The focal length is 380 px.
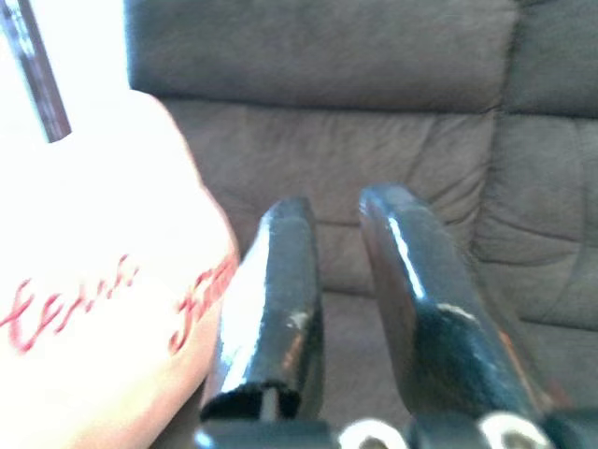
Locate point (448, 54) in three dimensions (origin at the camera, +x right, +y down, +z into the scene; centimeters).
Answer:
(21.8, -23.6, 53.9)

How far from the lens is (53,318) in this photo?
278mm

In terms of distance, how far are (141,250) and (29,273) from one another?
0.095 metres

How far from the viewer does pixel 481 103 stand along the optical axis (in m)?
0.571

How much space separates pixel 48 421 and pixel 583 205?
67.8 centimetres

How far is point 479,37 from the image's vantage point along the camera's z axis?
0.532m

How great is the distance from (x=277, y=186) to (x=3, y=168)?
377 millimetres

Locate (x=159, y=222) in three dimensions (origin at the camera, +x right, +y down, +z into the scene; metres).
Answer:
(-0.143, 0.004, 0.387)

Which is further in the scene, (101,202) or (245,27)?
(245,27)

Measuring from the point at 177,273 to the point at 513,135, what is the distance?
0.522m

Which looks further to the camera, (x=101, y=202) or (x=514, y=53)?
(x=514, y=53)

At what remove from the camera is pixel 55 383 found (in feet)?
0.892

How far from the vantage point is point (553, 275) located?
566 millimetres

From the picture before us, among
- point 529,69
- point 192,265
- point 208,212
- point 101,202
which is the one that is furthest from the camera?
point 529,69

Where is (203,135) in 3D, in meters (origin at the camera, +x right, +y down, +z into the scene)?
(-0.162, -0.142, 0.641)

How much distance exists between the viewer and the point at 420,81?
1.837 ft

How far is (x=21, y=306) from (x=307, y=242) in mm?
284

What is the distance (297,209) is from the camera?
0.080 meters

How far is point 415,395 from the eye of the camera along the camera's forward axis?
7.2 cm

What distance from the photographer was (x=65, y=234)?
308mm

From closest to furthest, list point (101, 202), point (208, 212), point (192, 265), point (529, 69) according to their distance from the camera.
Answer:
1. point (101, 202)
2. point (192, 265)
3. point (208, 212)
4. point (529, 69)

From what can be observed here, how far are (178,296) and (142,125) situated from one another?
0.661 ft

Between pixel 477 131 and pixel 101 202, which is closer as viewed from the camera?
pixel 101 202
